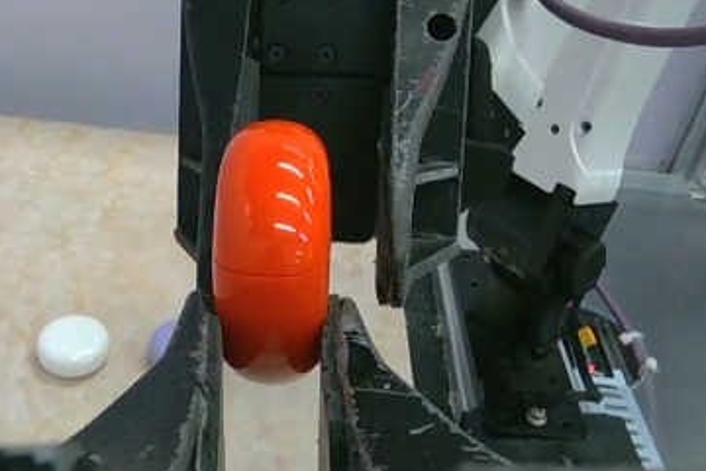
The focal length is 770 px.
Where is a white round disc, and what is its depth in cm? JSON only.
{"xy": [75, 344], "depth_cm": 51.0}
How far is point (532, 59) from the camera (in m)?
0.361
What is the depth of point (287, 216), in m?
0.123
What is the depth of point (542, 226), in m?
0.478
